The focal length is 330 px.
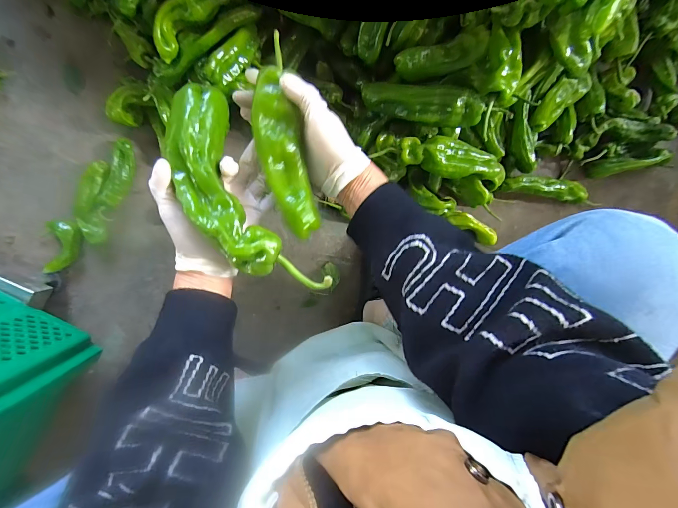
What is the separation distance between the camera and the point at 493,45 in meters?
0.450

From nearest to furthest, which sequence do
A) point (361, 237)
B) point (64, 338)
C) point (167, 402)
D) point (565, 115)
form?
1. point (167, 402)
2. point (361, 237)
3. point (64, 338)
4. point (565, 115)

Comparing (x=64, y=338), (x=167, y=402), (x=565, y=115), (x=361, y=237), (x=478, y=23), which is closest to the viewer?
(x=167, y=402)

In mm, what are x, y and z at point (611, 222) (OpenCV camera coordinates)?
(241, -28, 288)

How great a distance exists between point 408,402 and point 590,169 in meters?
0.646

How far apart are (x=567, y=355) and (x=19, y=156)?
36.35 inches

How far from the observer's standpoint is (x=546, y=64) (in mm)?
501

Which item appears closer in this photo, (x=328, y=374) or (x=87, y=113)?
(x=328, y=374)

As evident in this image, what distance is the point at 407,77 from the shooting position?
1.656 feet

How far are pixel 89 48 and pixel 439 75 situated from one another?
2.217ft

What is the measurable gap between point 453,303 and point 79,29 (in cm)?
85.0

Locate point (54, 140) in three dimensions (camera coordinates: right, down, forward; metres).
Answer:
(-0.557, -0.222, 0.638)

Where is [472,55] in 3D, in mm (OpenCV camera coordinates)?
(195, -290, 476)

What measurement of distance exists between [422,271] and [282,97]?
0.223 meters

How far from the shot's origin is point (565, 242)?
1.006 ft

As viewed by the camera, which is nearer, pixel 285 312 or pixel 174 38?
pixel 174 38

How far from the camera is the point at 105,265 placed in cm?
67.3

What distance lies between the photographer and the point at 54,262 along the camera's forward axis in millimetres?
631

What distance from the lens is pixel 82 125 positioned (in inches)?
25.64

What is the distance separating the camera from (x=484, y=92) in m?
0.450

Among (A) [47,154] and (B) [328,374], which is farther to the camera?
(A) [47,154]

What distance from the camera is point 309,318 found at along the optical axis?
69.8 centimetres

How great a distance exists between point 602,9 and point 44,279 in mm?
942
